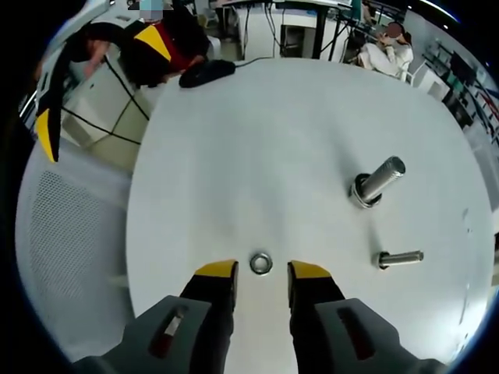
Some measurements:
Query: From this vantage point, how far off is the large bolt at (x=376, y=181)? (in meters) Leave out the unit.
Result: 0.112
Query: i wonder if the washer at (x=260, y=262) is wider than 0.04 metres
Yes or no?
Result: no
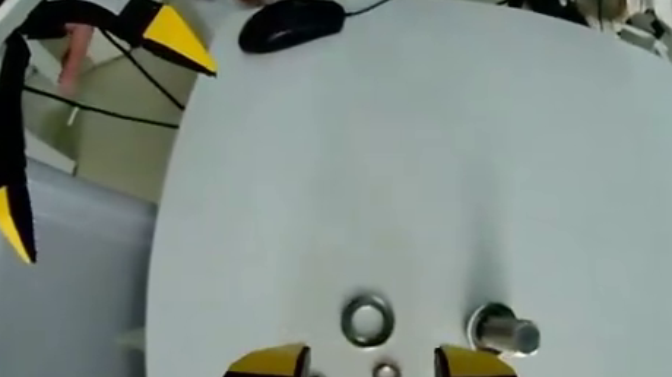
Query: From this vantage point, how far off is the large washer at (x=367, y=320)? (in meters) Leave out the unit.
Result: 0.196
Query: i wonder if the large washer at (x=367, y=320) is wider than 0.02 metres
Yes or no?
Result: yes
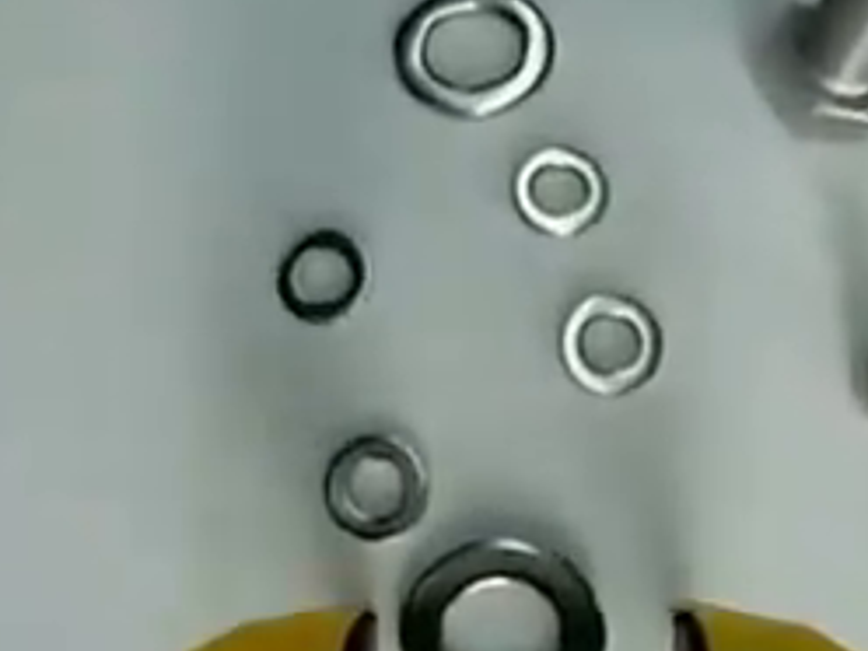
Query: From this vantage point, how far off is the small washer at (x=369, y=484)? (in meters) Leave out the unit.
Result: 0.135
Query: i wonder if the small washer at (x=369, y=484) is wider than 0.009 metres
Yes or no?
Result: yes
